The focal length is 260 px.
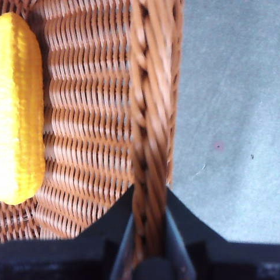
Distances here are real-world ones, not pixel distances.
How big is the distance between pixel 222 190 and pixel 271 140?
76mm

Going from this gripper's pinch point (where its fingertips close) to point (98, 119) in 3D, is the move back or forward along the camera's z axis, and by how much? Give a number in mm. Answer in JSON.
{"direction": "forward", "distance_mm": 55}

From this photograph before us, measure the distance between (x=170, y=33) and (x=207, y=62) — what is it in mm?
207

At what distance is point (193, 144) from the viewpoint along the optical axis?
0.290m

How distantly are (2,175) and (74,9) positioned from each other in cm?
13.3

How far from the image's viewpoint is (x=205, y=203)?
11.52 inches

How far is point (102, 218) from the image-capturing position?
9.3 cm

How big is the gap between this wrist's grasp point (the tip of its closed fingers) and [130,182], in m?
0.045

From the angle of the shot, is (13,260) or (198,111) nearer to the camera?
(13,260)

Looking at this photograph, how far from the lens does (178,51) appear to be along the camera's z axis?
0.337 ft

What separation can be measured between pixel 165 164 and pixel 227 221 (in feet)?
0.744

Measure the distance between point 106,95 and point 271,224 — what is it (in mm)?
231

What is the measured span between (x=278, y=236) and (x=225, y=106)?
15.4 cm

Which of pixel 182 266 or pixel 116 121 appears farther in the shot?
pixel 116 121

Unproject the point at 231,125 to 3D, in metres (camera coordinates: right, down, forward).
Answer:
(0.099, -0.016, 0.283)

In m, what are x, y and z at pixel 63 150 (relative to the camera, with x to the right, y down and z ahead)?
(-0.061, 0.008, 0.214)

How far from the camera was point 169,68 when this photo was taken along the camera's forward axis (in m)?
0.092

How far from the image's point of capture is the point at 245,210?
0.941ft

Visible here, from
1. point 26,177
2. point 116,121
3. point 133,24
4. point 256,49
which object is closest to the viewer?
point 133,24

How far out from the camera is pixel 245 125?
0.281m

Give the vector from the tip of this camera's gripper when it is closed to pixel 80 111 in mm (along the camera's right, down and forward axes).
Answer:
(-51, -47, 66)

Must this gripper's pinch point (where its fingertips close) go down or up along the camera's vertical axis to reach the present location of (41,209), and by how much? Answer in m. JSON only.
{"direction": "down", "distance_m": 0.036}

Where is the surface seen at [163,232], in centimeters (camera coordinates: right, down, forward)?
(0.8, 3.4, 9.6)

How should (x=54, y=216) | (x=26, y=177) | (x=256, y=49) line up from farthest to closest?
(x=256, y=49) > (x=54, y=216) > (x=26, y=177)

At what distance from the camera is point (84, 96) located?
7.70 inches

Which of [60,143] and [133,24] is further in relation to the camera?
[60,143]

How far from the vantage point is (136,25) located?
9.1cm
